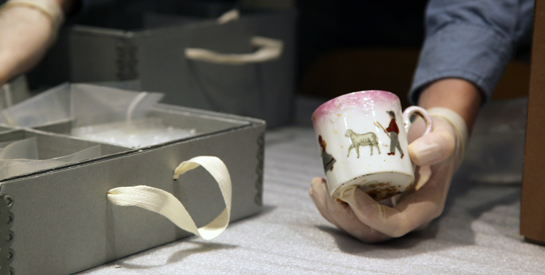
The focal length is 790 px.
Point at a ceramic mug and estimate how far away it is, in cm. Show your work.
Position in the image: (366, 142)
Edge pixels: (345, 94), (391, 196)
Span in pixels = sqrt((391 - 345)^2 + (196 - 94)^2) = 112 px
Physical span ≈ 8.0 cm
Depth = focal length * physical span / span in pixels = 790 * 8.0 / 112 = 56.4 cm
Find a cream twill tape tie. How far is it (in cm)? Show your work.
Position in the image: (174, 204)
Edge pixels: (109, 199), (230, 197)
Span in pixels = sqrt((230 - 109)^2 + (199 - 197)^2) = 121 px
Physical span ≈ 9.1 cm
Depth = focal length * physical span / span in pixels = 790 * 9.1 / 121 = 59.4 cm
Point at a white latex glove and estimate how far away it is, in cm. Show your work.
Position in the image: (408, 202)
Edge pixels: (343, 230), (466, 137)
Span in pixels = sqrt((466 - 343)^2 + (230 - 137)^2) = 154 px
Physical span ≈ 12.1 cm
Depth = focal length * physical span / span in pixels = 790 * 12.1 / 154 = 62.1 cm
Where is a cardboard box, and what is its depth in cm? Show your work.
Position in the image: (178, 73)
Edge pixels: (58, 42), (294, 73)
Span in pixels = sqrt((294 - 58)^2 + (73 - 42)^2) = 238 px
Physical span ≈ 28.4 cm
Depth = focal length * physical span / span in pixels = 790 * 28.4 / 238 = 94.3 cm
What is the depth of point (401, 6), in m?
1.300
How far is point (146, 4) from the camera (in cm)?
117.9
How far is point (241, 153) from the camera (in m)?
0.669
